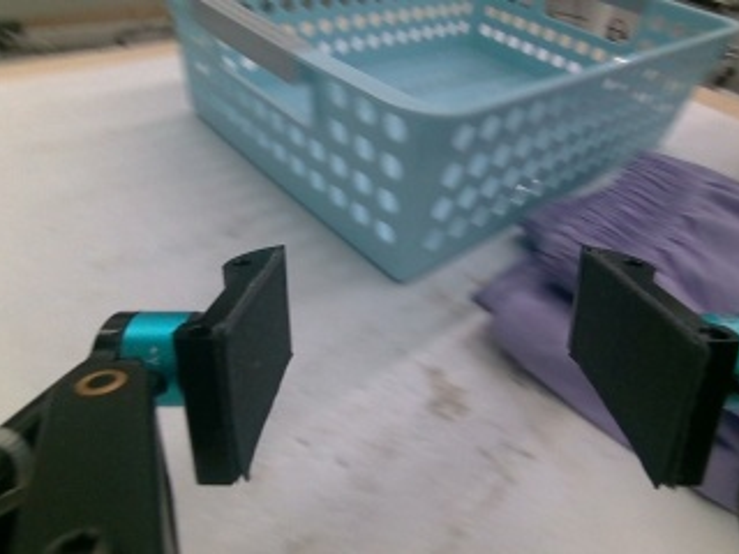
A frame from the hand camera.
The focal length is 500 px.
The actual distance between the surface at (227, 250) and the surface at (236, 322) is close to 15.1 centimeters.
The distance from the camera to the surface at (236, 322) is 7.8 centimeters.
The image puts the surface at (354, 391) at a depth of 17.5 centimeters.
Out of the surface at (227, 250) and the surface at (361, 405), the one further from the camera is the surface at (227, 250).
From the surface at (347, 326) to the surface at (442, 446) it is 5.9 centimeters.
The surface at (442, 446) has a depth from the camera of 16.3 centimeters.
The actual distance between the surface at (361, 405) and the surface at (592, 437) is close to 8.1 centimeters.
The surface at (347, 326) lies at roughly 19.7 centimeters from the camera.
